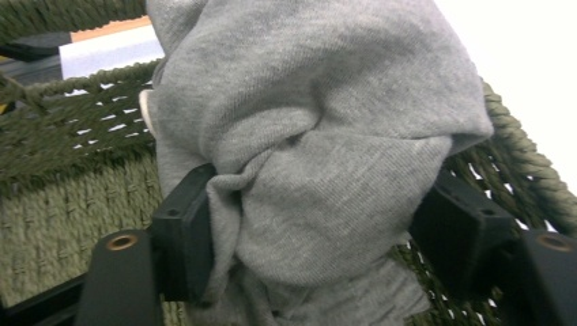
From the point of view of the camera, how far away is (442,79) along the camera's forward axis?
72 mm

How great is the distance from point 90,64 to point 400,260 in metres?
0.27

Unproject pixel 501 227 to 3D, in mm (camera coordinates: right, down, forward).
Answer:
(46, 14, 64)

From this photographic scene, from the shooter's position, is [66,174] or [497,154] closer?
[497,154]

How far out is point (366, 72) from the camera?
7.3 cm

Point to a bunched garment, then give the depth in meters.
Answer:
(320, 170), 0.070 meters

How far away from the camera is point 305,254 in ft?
0.24

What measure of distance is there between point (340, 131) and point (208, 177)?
37 millimetres

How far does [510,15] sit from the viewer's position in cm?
27.9

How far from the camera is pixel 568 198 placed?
0.08 metres

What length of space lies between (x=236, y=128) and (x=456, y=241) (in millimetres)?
58

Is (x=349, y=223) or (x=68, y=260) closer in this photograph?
(x=349, y=223)

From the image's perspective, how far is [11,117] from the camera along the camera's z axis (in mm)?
146

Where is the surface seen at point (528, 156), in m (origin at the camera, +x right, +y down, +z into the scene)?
(0.070, -0.002, 0.086)

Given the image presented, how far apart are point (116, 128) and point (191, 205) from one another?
14.5 cm

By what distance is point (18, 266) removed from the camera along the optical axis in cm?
16.9

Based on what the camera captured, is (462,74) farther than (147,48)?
No

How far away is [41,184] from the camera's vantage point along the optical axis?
18.9 cm
